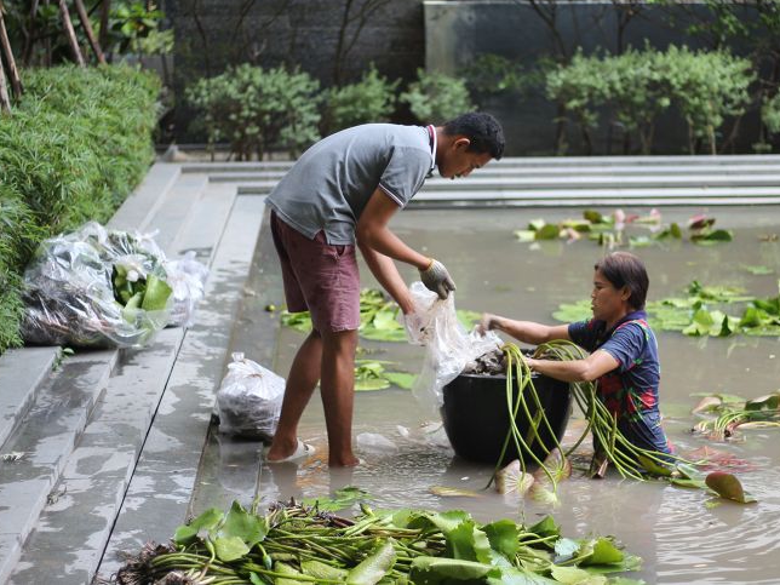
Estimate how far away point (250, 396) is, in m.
5.418
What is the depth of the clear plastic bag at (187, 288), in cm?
670.7
